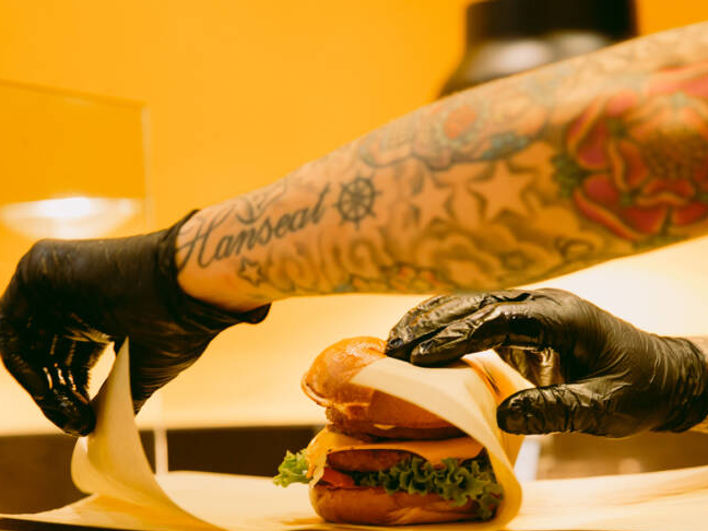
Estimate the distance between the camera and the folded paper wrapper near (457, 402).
68.1cm
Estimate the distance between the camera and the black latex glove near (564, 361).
71.6cm
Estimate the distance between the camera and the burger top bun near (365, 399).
79.3cm
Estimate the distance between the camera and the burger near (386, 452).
80.0cm
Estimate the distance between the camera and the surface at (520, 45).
102.0cm
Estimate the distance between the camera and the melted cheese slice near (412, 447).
79.1cm
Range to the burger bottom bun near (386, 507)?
75.7cm
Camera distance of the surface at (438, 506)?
75.7cm
